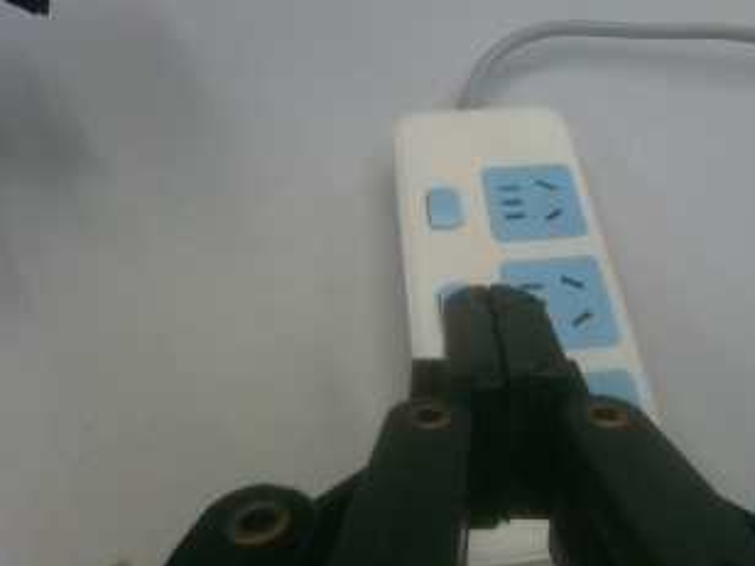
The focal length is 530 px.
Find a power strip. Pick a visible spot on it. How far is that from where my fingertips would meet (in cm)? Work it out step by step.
Where the fingertips would meet: pixel (482, 324), depth ≈ 11.2 cm
Power strip: pixel (501, 226), depth ≈ 18.8 cm
Forward = object depth - fingertip depth = 18.8 - 11.2 = 7.6 cm
Right of the fingertips ≈ 1.3 cm
Down from the fingertips ≈ -3.0 cm
Straight-line distance = √(forward² + right² + down²) = √(7.6² + 1.3² + (-3.0)²) = 8.3 cm
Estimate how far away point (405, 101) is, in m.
0.258
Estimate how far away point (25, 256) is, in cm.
20.7
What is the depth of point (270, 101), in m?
0.254
